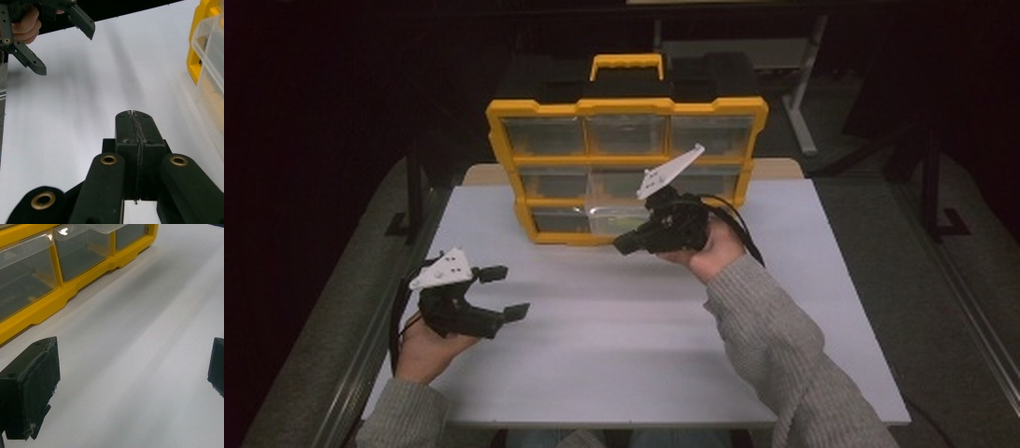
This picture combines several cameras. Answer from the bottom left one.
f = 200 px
farther from viewpoint the point at 107,408 vs the point at 203,289	The point at 203,289
depth to the point at 62,253	27.3 centimeters
the point at 89,404 z-depth	21.1 centimeters
distance from the point at 89,404 to the point at 4,275	16.8 centimeters
3D dist the point at 62,253 to the point at 107,408	20.5 centimeters
the point at 4,275 depth estimate	22.5 centimeters
